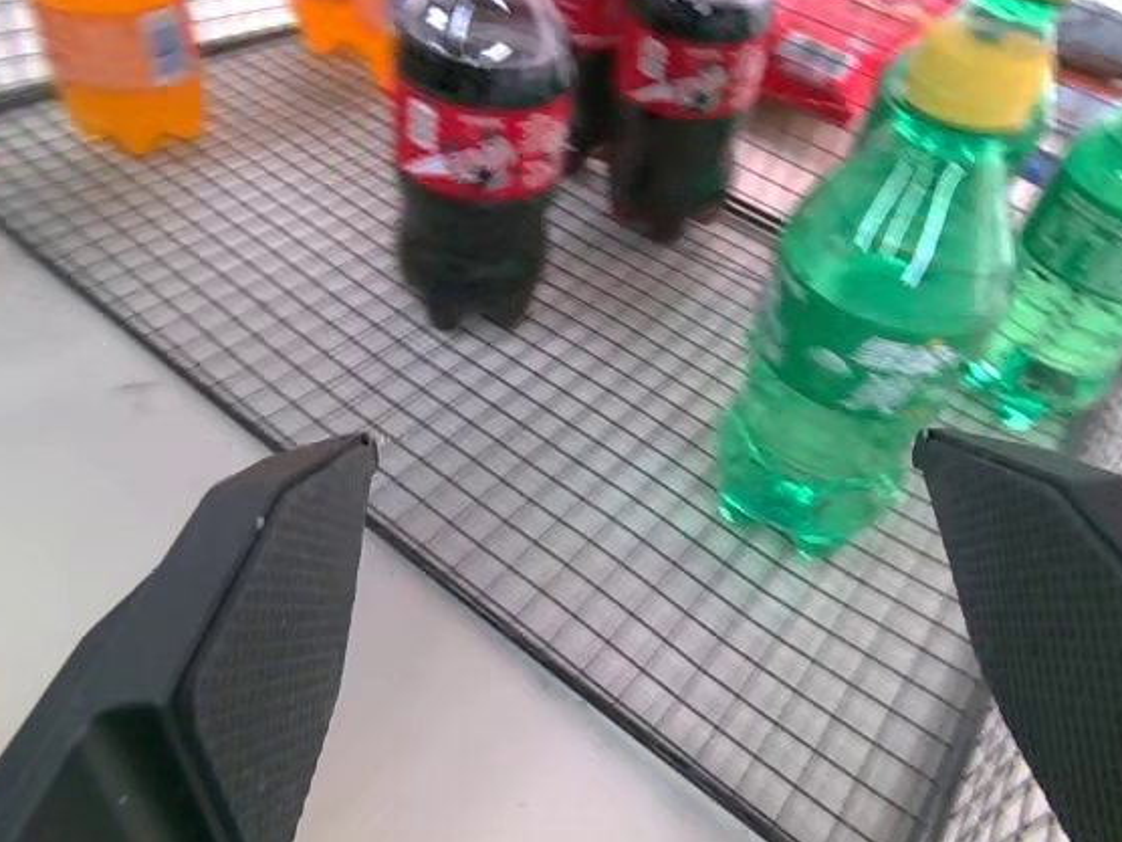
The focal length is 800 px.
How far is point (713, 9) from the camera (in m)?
0.306
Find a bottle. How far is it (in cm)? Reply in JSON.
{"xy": [860, 338], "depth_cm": 19.4}
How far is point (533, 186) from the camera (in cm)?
28.3
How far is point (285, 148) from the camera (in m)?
0.397
